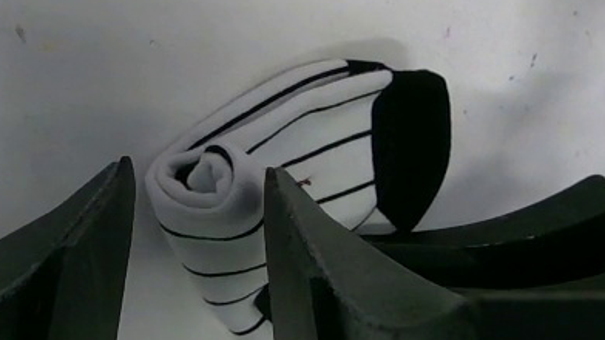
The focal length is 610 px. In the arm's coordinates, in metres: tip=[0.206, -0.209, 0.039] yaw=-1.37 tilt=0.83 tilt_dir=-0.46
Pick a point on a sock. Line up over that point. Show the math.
Sock: at (358, 129)
Spot straight below the gripper: (140, 142)
Error right in the picture: about 0.079 m
Error up in the picture: about -0.006 m, ignoring height (the point only appears above the landing spot because of the viewpoint)
Picture right, in the arm's axes = (cos(yaw), sin(yaw)) = (cos(-1.37), sin(-1.37)) = (0.199, -0.980)
Picture up, in the arm's axes = (-sin(yaw), cos(yaw)) = (0.980, 0.199)
Move = error right * picture right + error up * picture up = 0.079 * (0.199, -0.980) + (-0.006) * (0.980, 0.199) = (0.010, -0.079) m
Goal = tip + move = (0.206, -0.209) + (0.010, -0.079) = (0.216, -0.288) m
Length of the move = sqrt(0.010^2 + (-0.079)^2) = 0.080 m
Lined up before moving (within 0.02 m)? 0.080 >= 0.02, so no
